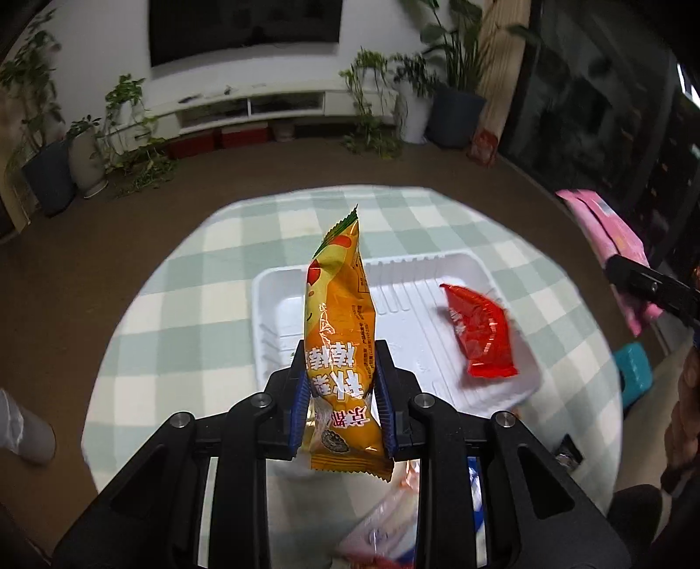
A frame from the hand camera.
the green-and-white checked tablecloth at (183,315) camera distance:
0.276 meters
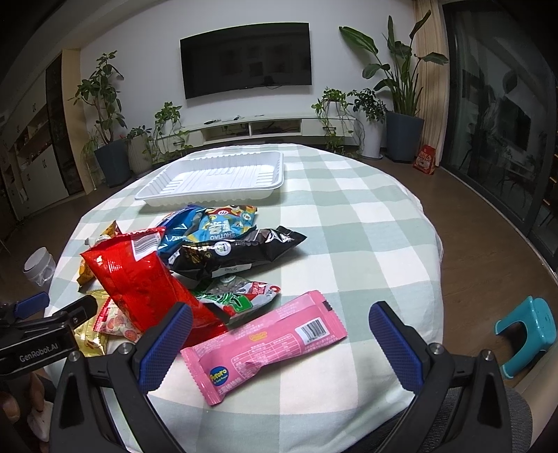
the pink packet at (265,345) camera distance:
0.132 meters
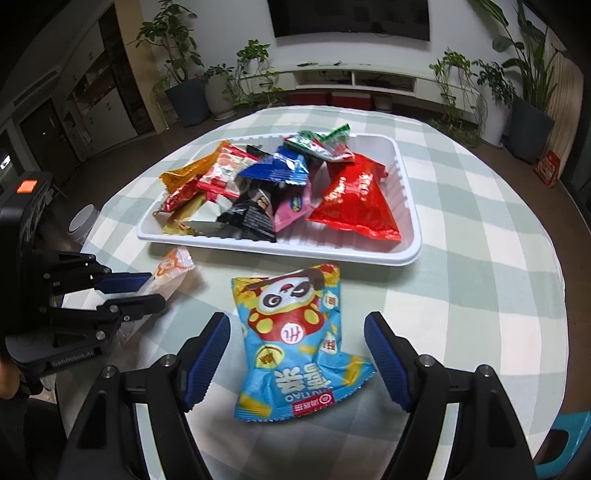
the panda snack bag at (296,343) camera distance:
0.117 meters
